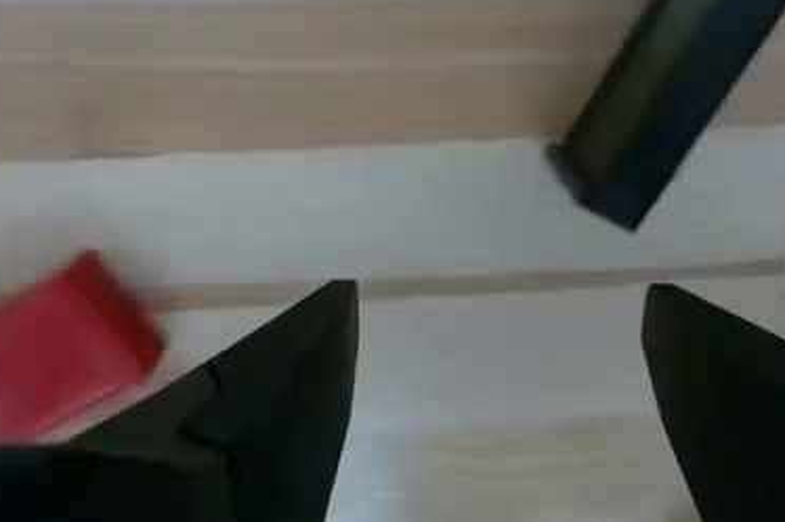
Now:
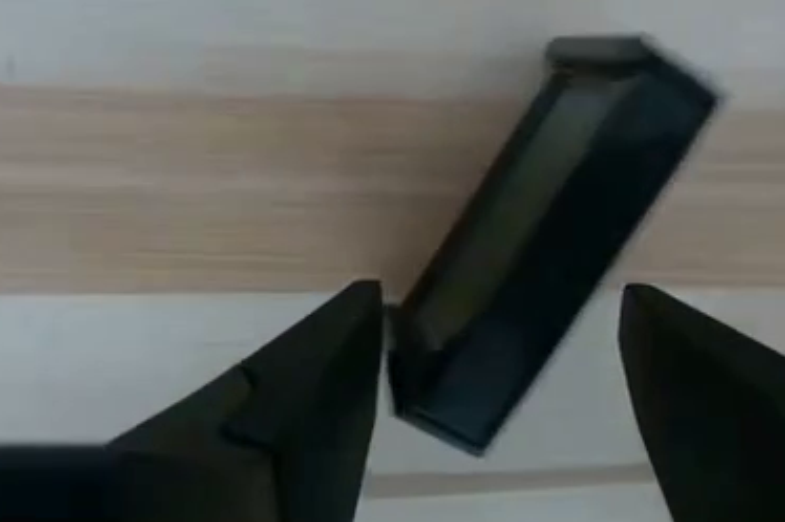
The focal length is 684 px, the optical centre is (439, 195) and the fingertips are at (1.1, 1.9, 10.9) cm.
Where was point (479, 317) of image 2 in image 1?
[625, 149]
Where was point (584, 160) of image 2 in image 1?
[699, 31]
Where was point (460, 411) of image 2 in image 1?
[617, 208]
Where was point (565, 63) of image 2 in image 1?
out of view
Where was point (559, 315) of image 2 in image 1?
[680, 145]
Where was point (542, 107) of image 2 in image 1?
out of view
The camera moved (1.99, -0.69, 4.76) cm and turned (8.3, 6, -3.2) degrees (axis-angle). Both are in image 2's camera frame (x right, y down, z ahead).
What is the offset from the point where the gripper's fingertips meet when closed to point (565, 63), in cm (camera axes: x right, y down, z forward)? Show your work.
Match in image 1: out of view, so can't triangulate
Estimated depth ≈ 11.7 cm
Right of the camera = (x - centre x) × depth / focal length = (565 - 439) × 11.7 / 684 = 2.2 cm
Down from the camera = (y - centre y) × depth / focal length = (63 - 195) × 11.7 / 684 = -2.3 cm
From the fingertips = (right, down, depth) - fingertips = (2.2, -2.3, 11.7) - (1.1, 1.9, 10.9) = (1.1, -4.2, 0.8) cm
Between the fingers? no
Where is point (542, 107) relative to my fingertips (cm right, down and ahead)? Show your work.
Match in image 1: out of view, so can't triangulate
Estimated depth ≈ 11.8 cm
Right of the camera = (x - centre x) × depth / focal length = (542 - 439) × 11.8 / 684 = 1.8 cm
Down from the camera = (y - centre y) × depth / focal length = (107 - 195) × 11.8 / 684 = -1.5 cm
From the fingertips = (right, down, depth) - fingertips = (1.8, -1.5, 11.8) - (1.1, 1.9, 10.9) = (0.7, -3.4, 0.9) cm
Between the fingers? no
